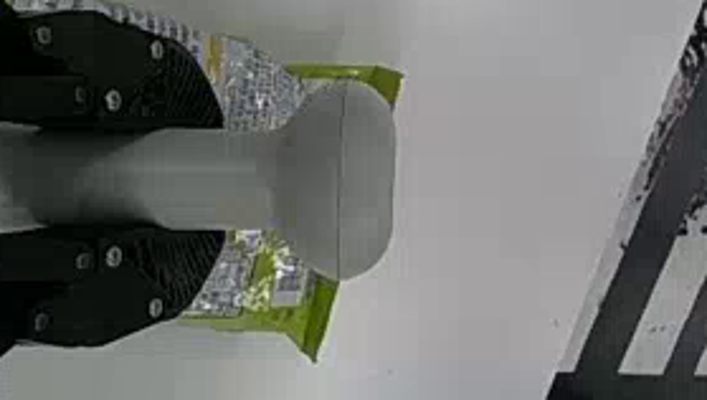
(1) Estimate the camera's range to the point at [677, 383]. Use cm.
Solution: 253
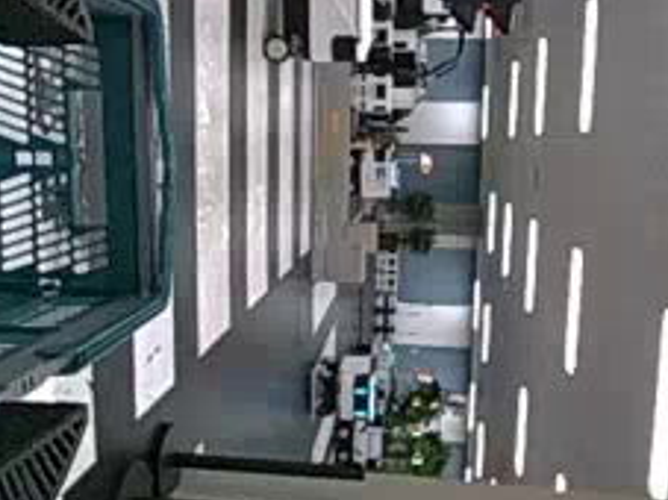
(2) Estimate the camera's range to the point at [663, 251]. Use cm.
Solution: 418
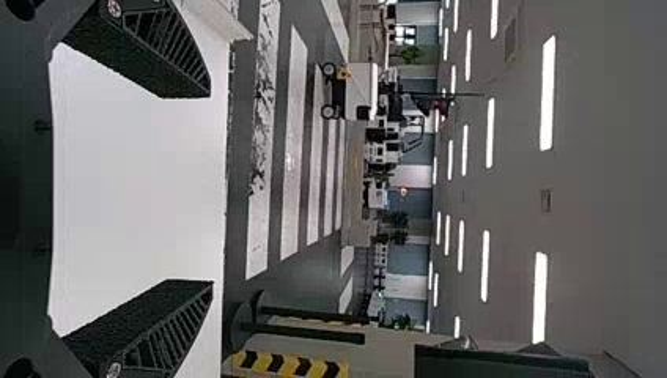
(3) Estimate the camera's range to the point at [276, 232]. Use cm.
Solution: 305
